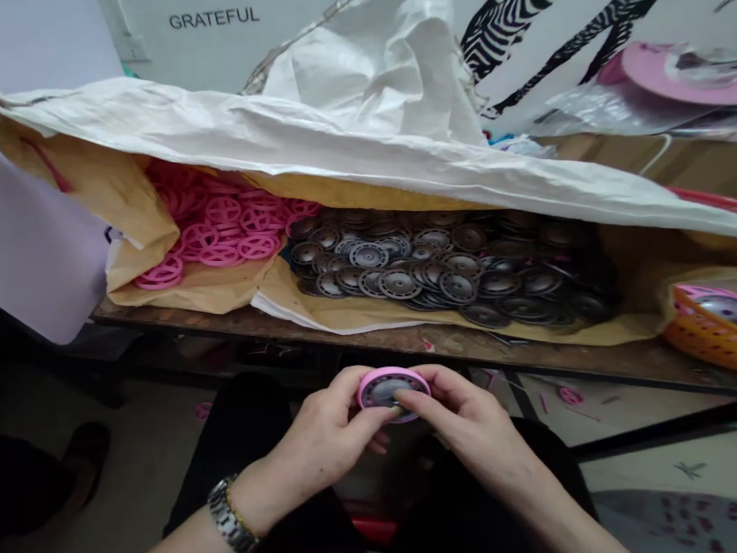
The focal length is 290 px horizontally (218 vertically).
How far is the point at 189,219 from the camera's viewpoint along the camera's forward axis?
489mm

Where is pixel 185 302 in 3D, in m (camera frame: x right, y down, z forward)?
(-0.242, 0.046, 0.343)

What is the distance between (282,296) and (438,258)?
249 mm

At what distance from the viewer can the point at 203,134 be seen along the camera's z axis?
0.220m

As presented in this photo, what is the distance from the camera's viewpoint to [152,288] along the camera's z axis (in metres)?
0.373

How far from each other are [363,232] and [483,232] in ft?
0.602

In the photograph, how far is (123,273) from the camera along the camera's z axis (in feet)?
1.093

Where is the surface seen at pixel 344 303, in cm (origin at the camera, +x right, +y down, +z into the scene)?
(-3.5, 5.0, 41.1)

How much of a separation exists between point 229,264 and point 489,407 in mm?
404

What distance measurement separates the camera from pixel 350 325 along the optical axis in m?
0.367

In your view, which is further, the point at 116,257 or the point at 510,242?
the point at 510,242

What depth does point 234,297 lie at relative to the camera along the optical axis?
0.356 m

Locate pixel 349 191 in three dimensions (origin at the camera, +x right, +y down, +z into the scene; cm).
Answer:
(-2.6, -14.6, 37.3)

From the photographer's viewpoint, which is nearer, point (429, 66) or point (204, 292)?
point (204, 292)

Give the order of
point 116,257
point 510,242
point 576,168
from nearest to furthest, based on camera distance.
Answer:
point 576,168 < point 116,257 < point 510,242

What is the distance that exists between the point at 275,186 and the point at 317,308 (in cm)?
23.1

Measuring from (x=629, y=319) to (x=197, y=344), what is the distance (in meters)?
1.080

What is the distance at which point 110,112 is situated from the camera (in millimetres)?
204

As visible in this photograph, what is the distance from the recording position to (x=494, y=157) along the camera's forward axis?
25.8cm

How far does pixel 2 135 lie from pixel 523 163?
1.547ft

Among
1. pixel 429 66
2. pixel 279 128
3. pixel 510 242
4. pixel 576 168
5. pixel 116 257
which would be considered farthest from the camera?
pixel 429 66

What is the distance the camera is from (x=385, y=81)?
1.816 ft

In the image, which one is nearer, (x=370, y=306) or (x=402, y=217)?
(x=370, y=306)
